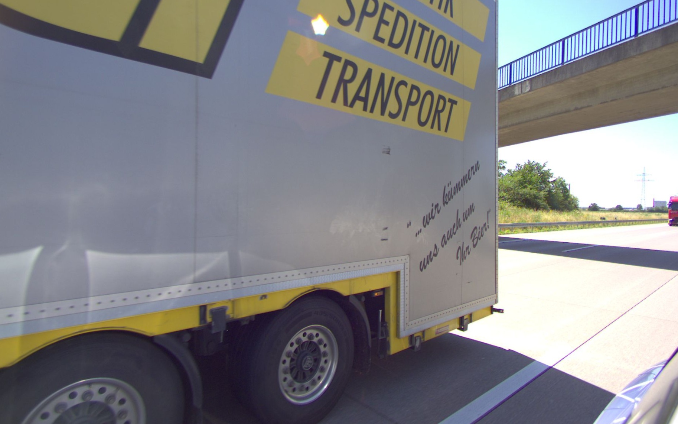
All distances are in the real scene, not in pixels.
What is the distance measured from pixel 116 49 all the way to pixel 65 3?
24cm

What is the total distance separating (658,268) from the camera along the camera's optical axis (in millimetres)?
10081

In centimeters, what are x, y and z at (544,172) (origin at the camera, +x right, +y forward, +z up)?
(3131, 5674, 576)

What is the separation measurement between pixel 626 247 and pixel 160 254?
63.4 feet

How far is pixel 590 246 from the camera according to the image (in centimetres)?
1619

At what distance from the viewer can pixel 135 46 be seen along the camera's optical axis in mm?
1706

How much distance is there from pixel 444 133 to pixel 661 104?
49.2 feet

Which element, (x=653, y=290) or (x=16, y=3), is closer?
(x=16, y=3)

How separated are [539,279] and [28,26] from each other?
29.6ft

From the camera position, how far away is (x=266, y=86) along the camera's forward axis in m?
2.19

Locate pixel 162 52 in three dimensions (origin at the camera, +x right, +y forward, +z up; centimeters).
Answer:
(-87, 179, 75)

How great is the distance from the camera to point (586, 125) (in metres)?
17.0

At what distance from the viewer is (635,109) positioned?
47.0 ft

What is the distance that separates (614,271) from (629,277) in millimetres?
834

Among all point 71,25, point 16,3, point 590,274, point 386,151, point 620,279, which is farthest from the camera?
point 590,274

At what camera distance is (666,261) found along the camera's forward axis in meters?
11.4

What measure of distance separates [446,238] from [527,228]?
2981 cm

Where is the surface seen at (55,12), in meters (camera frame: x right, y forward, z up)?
(-1.17, 1.50, 0.79)

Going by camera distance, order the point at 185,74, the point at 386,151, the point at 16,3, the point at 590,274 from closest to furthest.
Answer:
the point at 16,3 < the point at 185,74 < the point at 386,151 < the point at 590,274

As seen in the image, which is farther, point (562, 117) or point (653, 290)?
point (562, 117)

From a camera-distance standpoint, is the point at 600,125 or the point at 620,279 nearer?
the point at 620,279

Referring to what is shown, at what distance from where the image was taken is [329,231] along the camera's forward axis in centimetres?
250

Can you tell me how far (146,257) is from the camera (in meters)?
1.73
